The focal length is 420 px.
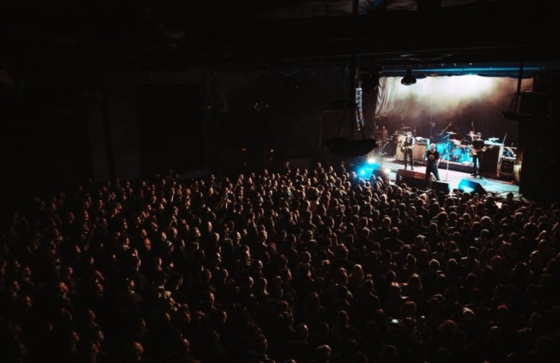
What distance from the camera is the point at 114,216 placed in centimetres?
756

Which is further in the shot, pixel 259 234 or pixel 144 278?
pixel 259 234

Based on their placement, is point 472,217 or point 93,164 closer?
point 472,217

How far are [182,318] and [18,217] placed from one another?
179 inches

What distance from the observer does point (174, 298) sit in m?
5.29

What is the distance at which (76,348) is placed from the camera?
4301mm

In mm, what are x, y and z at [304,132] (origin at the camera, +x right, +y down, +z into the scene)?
(862, -1711, 14555)

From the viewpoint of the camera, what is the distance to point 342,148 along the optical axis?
4109mm

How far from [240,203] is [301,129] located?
667 centimetres

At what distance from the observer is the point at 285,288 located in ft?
17.4

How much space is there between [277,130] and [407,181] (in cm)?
468

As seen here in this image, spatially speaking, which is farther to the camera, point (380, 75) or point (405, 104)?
point (405, 104)

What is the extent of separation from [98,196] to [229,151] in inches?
259

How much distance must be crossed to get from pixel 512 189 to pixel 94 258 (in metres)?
12.0

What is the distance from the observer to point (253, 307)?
4.91m

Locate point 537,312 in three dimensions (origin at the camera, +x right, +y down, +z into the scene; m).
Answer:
(2.78, 1.41, 4.51)

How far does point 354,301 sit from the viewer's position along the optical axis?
5.08 m

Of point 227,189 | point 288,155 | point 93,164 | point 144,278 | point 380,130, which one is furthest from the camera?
point 380,130

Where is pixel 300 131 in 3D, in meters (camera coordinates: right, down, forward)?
(0.71, -1.73, 14.54)

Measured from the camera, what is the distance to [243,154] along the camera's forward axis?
14.5 m

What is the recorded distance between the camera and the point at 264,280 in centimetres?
519

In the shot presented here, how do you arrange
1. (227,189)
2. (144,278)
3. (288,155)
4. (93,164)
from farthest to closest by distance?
(288,155) > (93,164) > (227,189) > (144,278)

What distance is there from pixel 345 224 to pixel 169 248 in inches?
119
